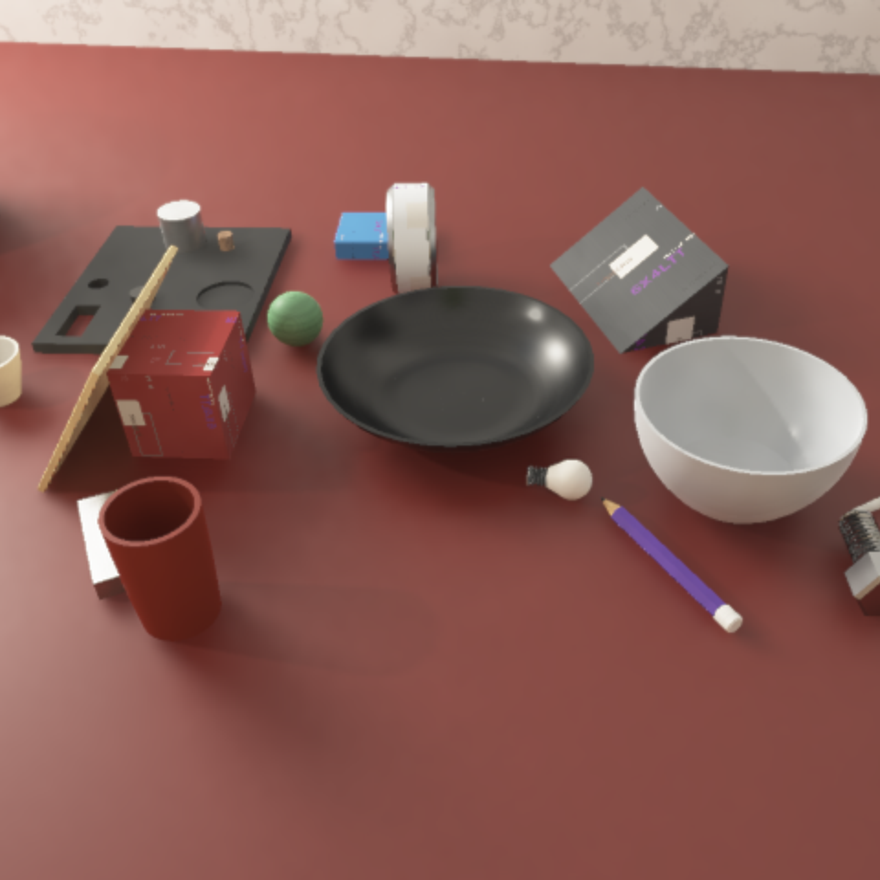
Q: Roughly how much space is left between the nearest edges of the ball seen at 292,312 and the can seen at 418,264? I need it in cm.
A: ~5.7 cm.
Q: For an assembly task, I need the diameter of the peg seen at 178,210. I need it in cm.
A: ~3.4 cm.
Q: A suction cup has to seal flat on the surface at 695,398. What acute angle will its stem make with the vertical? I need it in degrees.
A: ~63°.
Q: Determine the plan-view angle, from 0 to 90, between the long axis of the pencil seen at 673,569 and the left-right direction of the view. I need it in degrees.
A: ~60°.
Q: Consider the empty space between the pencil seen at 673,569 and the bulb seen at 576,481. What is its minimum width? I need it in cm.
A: ~0.8 cm.
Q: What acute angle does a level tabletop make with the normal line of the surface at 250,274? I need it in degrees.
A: ~89°.
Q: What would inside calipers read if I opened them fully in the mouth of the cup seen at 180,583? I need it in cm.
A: ~4.3 cm.
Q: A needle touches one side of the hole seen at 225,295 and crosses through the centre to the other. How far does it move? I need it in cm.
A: ~4.4 cm.
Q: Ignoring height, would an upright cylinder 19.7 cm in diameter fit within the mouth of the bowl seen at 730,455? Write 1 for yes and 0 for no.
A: 0
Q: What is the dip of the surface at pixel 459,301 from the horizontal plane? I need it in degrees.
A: ~53°.
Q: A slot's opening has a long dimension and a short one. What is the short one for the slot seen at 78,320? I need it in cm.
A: ~2.0 cm.
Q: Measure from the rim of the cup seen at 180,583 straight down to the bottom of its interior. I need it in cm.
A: ~7.1 cm.
